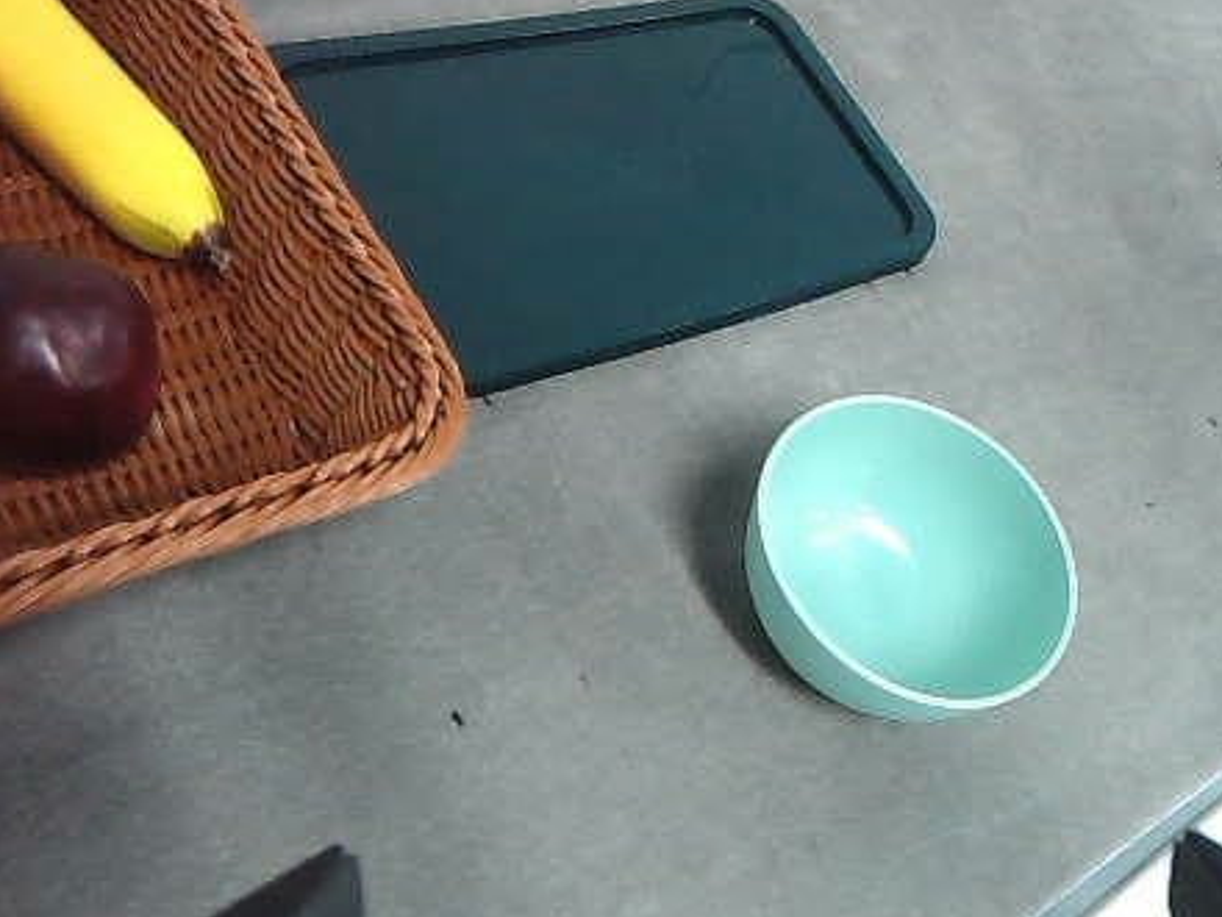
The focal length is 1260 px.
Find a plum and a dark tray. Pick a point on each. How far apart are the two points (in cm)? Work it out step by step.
Plum: at (31, 351), depth ≈ 32.3 cm
Dark tray: at (592, 176), depth ≈ 52.0 cm
Difference in the image plane ≈ 15.7 cm
Depth difference = 52.0 - 32.3 = 19.7 cm
Total distance = √(difference in the image plane² + depth difference²) = √(15.7² + 19.7²) = 25.2 cm
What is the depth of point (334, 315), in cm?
39.1
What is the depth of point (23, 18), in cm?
38.7
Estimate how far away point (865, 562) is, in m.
0.484
